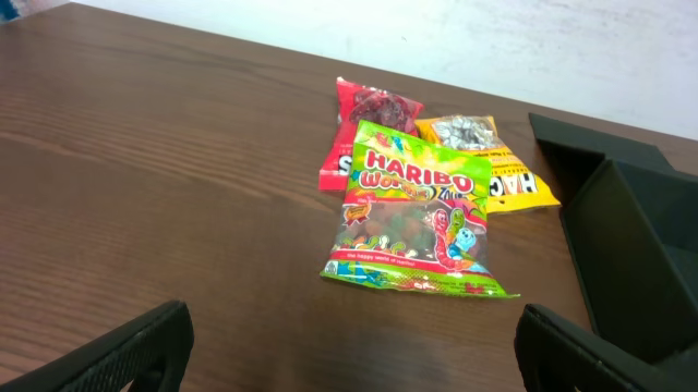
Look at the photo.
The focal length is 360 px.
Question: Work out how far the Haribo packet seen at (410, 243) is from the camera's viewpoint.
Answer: 28.3 centimetres

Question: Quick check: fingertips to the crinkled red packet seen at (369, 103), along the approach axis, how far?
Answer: 34.1 centimetres

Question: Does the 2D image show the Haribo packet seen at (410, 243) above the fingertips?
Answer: yes

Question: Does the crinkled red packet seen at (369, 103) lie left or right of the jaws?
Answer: right

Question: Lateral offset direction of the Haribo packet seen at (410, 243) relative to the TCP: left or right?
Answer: right

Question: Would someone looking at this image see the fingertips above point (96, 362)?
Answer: yes

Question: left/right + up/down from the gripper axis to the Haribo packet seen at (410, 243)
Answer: right by 4.7 centimetres, down by 8.6 centimetres

